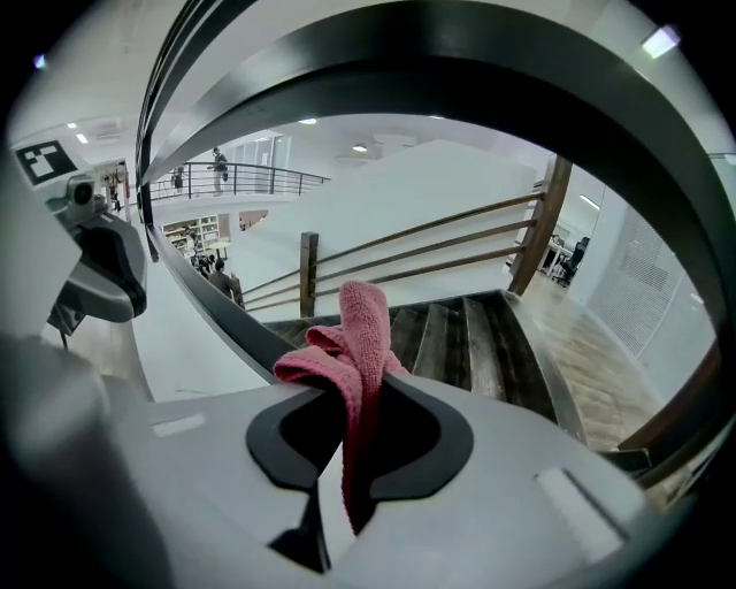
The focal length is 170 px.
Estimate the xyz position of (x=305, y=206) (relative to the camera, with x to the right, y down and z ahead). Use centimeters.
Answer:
(-63.3, -84.5, 161.3)

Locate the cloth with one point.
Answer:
(359, 335)

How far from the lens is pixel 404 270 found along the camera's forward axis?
1373 mm

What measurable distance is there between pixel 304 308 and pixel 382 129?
5714 mm

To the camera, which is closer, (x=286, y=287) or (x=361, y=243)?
(x=361, y=243)

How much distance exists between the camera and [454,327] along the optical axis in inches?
40.80

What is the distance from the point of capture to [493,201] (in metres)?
0.916

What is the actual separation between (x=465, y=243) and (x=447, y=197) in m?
0.343

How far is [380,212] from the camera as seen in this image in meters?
1.309

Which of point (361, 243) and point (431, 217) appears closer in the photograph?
point (431, 217)

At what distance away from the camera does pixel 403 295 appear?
4.736 ft

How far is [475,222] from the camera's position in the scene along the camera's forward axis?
3.353 feet

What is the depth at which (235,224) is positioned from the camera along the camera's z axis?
3.817 metres

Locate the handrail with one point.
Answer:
[459, 70]

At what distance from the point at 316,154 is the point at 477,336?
23.826ft

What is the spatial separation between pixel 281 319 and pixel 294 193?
15.401ft

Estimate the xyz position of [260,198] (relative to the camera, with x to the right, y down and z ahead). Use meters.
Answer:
(-2.968, -2.524, 4.033)

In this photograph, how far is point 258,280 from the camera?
2447 millimetres

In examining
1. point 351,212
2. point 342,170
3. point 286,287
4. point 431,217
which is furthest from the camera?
point 342,170
